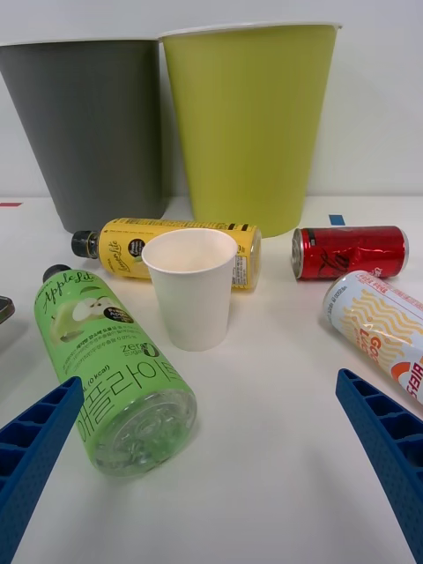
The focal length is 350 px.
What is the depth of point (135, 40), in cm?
36.9
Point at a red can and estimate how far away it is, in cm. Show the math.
Position in the image: (351, 251)
Edges: (292, 253), (407, 253)
Span in pixels = 407 − 292 = 115 px
True span ≈ 11.0 cm
Distance = focal length × true span / span in pixels = 350 × 11.0 / 115 = 33.5 cm
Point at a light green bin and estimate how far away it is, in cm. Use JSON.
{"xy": [248, 124], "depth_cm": 37.3}
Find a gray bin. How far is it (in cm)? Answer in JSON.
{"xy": [88, 131], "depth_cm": 40.1}
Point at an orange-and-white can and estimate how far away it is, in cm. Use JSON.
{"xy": [384, 328], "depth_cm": 23.5}
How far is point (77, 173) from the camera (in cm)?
43.2
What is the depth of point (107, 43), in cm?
35.2
